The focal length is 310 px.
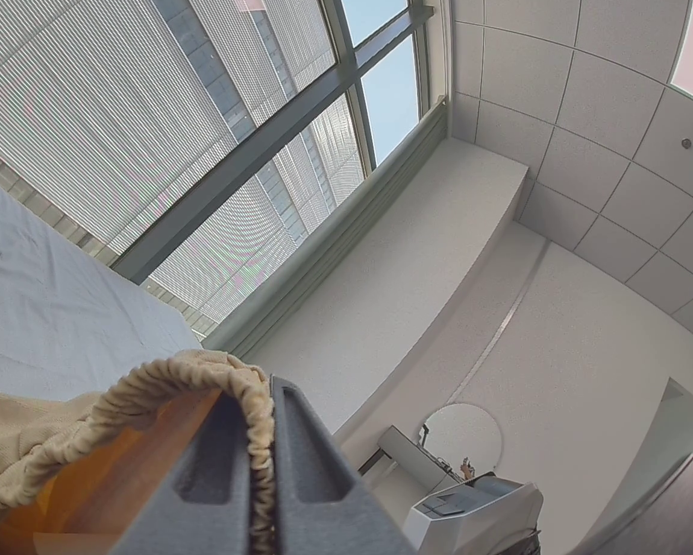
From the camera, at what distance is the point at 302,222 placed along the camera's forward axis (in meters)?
2.043

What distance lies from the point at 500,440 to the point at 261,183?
8.641 feet

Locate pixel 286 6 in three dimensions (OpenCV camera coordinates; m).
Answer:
(-0.204, -1.268, 1.119)

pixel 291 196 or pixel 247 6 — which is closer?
pixel 247 6

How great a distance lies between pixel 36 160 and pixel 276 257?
1506 mm

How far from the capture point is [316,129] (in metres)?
1.674

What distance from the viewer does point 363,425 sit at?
2.583m

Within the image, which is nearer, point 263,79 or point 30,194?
point 30,194

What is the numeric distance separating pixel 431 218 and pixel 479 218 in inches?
14.68

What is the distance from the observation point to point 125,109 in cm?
84.0

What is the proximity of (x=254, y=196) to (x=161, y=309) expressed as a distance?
76.1cm

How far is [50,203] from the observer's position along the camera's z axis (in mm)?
784

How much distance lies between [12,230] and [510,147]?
3089mm

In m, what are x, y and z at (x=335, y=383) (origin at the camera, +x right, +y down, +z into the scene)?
(-0.048, 0.674, 2.013)

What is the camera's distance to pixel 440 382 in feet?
8.752

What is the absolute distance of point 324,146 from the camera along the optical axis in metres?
1.830

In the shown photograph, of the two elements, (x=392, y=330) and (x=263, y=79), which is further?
(x=392, y=330)

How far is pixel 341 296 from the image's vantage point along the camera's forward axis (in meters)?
2.259

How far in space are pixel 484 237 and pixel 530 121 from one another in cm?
92.7

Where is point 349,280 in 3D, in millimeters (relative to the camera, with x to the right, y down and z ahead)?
(21, 20, 2308)

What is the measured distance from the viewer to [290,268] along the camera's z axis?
75.57 inches

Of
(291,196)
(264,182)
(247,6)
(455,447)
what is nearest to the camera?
(247,6)

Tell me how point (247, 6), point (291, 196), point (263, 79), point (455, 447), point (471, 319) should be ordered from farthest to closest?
1. point (471, 319)
2. point (455, 447)
3. point (291, 196)
4. point (263, 79)
5. point (247, 6)
